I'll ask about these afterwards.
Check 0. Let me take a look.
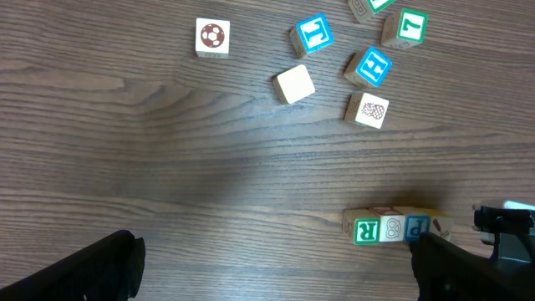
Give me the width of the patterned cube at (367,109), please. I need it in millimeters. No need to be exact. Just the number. 39
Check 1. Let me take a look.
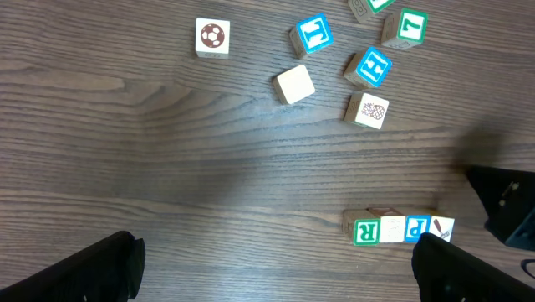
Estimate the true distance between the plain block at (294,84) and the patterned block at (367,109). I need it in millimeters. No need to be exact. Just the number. 81
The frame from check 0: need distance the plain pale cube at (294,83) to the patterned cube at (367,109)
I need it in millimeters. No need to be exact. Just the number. 81
